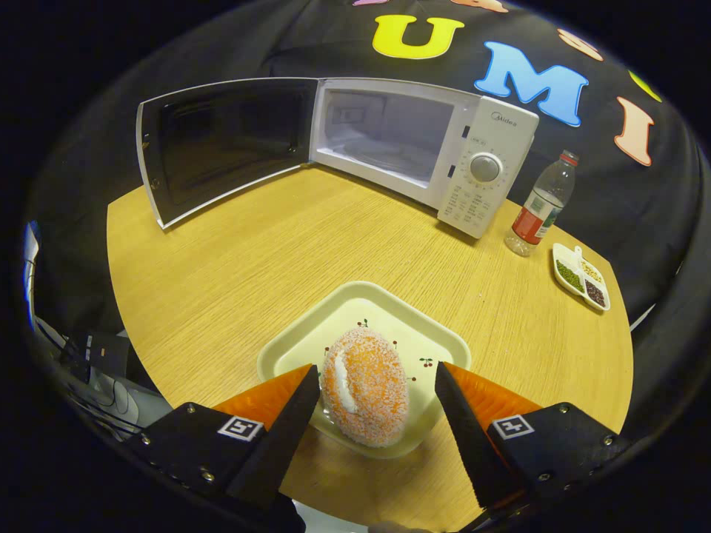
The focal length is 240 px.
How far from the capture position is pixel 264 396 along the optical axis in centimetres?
9.8

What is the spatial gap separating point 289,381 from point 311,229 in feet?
0.757

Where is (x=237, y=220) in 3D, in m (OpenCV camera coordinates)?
(-0.169, -0.074, 0.303)

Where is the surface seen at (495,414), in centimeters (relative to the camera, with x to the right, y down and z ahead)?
(6.0, 7.5, 7.2)

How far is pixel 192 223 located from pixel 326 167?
30.4 cm

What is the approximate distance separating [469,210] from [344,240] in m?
0.184

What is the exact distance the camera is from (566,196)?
0.772 ft

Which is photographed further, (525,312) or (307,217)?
(307,217)

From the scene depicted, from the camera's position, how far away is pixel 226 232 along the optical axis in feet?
0.929

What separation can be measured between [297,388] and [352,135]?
44.2cm

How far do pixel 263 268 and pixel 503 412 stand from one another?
0.254 m

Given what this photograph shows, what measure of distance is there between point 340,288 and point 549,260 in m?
0.403

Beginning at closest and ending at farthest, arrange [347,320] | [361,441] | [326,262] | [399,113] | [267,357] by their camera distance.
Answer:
1. [361,441]
2. [267,357]
3. [347,320]
4. [326,262]
5. [399,113]

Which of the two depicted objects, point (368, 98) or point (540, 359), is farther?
point (368, 98)

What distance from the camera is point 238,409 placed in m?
0.082

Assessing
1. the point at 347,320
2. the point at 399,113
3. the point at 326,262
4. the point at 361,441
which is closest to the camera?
the point at 361,441

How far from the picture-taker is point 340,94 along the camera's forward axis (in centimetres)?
33.6

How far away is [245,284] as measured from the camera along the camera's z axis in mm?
229

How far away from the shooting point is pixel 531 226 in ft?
0.993

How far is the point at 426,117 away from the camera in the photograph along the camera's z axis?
0.290 metres

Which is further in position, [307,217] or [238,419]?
[307,217]

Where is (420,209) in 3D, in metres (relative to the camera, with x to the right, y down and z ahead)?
(0.110, -0.111, 0.385)

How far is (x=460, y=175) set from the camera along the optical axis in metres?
0.283
